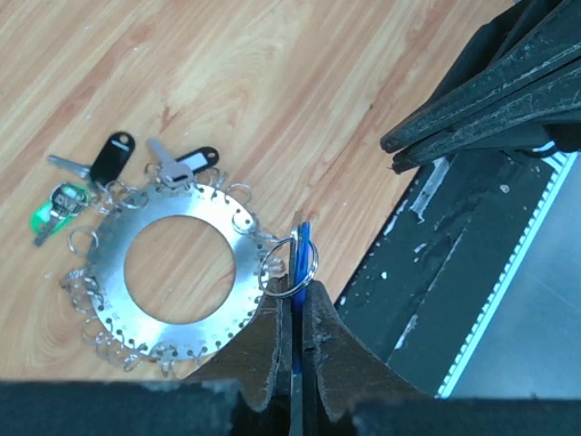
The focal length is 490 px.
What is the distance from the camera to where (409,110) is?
463mm

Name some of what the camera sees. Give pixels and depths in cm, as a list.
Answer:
- blue key [303, 263]: 12.6 cm
- green key [51, 209]: 37.8 cm

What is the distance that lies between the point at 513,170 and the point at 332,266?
204 mm

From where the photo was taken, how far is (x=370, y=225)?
43.8cm

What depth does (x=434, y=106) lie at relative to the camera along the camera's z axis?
0.148m

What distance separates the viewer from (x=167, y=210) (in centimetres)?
39.6

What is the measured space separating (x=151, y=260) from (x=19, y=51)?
19.3 centimetres

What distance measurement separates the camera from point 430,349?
429 mm

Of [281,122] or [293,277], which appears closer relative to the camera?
[293,277]

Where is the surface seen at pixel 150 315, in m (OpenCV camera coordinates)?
(-0.109, 0.076, 0.385)

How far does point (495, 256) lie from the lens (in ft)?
1.498

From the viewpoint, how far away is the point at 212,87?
0.423 meters

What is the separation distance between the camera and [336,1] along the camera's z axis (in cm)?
46.2

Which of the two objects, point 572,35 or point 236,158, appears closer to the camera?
point 572,35

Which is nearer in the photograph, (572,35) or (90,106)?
(572,35)

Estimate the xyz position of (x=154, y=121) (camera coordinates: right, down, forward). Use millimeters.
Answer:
(-111, -79, 407)

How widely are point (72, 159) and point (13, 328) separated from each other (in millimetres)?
134

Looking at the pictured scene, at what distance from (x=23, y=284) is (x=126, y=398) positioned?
0.385 metres
